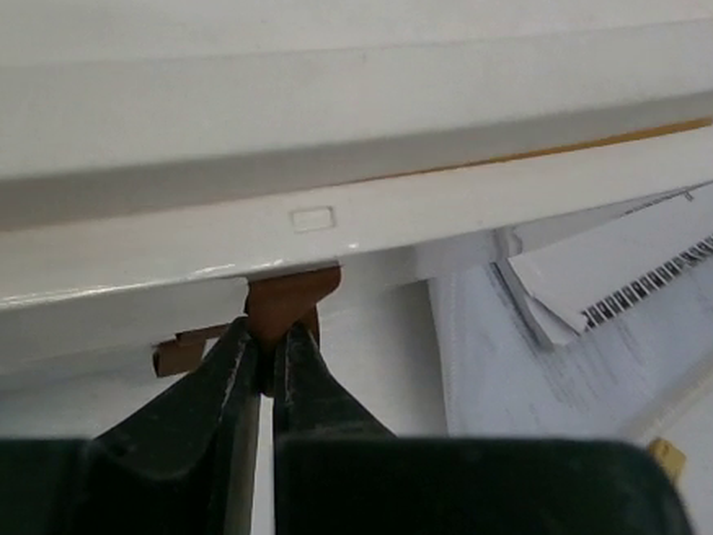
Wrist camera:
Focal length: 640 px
Find the real distance, not the image one, between point column 297, row 256 and point column 532, row 442.
Approximately 84 mm
How far is point column 465, row 307 to point column 328, row 341?
Approximately 88 mm
Find the distance between point column 555, row 299 and the camera.
Approximately 398 mm
